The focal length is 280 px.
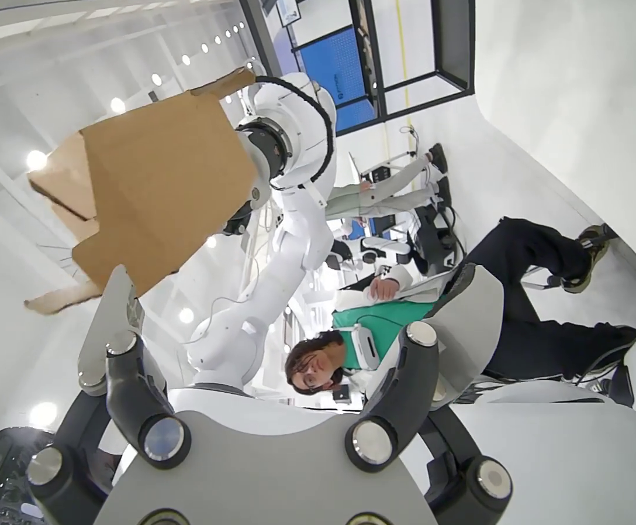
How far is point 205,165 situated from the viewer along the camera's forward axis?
0.537ft

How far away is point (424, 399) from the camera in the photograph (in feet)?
0.228

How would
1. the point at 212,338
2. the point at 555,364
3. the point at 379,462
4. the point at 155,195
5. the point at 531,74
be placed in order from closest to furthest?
1. the point at 379,462
2. the point at 155,195
3. the point at 531,74
4. the point at 212,338
5. the point at 555,364

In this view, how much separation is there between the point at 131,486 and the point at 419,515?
55 millimetres

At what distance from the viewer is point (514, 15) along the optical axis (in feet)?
0.984

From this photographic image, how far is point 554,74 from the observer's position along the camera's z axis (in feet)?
0.914

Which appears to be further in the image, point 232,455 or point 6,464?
point 6,464

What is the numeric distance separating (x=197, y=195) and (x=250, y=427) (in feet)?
1.038

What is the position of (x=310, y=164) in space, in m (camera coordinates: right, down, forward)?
(-0.015, -0.114, 0.333)

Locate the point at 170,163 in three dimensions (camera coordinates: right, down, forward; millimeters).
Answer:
(-85, -54, 145)

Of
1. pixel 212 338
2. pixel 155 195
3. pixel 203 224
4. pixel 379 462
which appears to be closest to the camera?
pixel 379 462

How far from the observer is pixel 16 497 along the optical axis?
1.073 ft

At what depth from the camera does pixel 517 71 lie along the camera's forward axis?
33.3cm

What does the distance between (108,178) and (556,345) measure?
1118 mm

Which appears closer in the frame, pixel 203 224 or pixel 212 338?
pixel 203 224

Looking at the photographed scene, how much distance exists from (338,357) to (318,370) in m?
0.095

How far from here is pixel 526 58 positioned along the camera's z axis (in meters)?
0.308

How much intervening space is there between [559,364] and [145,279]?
1082mm

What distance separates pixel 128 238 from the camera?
13.2 centimetres

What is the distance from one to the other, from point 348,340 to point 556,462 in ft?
2.987

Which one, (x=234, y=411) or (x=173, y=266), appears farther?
(x=234, y=411)

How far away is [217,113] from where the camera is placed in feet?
0.569

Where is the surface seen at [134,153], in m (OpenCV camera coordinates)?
(-0.096, -0.055, 0.130)
